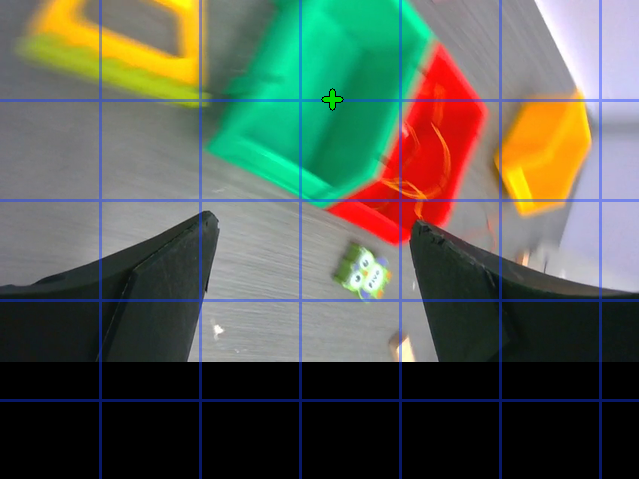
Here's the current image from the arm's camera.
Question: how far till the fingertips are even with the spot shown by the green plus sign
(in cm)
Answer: 19.3 cm along the approach axis.

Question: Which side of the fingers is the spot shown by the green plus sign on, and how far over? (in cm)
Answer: I'd say 1.6 cm right.

